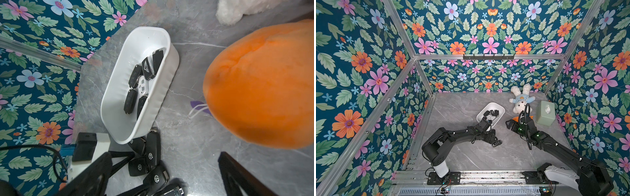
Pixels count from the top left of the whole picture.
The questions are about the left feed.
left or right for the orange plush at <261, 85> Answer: Right.
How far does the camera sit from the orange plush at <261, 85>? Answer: 92 mm.
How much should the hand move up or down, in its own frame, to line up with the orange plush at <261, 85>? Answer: 54 mm up.
